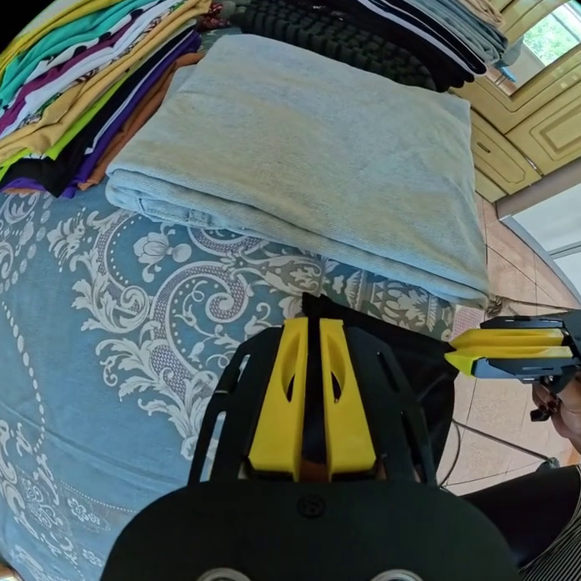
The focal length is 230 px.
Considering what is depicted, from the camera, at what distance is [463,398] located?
909 millimetres

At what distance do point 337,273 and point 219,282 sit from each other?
0.130 meters

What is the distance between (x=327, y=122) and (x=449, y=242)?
0.208 metres

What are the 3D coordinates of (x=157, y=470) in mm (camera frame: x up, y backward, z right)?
(-198, -195, -163)

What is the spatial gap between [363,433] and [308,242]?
0.185 meters

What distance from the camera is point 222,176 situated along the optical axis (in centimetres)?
20.0

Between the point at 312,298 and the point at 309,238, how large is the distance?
0.061 meters

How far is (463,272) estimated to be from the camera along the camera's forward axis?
0.234 meters

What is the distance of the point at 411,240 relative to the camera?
0.234 m

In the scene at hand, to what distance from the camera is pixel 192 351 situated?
23.1 cm

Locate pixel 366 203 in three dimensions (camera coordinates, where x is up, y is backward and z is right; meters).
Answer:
(0.096, -0.240, 0.079)

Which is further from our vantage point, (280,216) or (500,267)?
(500,267)

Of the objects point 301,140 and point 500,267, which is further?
point 500,267

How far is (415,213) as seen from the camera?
0.810ft

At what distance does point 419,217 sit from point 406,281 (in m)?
0.080

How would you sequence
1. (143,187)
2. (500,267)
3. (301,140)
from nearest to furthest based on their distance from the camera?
(143,187) < (301,140) < (500,267)

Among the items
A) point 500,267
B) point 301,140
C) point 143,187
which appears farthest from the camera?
point 500,267

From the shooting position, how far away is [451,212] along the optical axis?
254 millimetres

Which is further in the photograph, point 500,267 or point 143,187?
point 500,267

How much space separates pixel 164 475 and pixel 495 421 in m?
1.628

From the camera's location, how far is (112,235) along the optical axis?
0.242 meters

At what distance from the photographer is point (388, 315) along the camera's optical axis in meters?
0.259

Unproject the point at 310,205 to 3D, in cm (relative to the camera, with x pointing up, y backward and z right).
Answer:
(8.3, -22.2, 1.8)
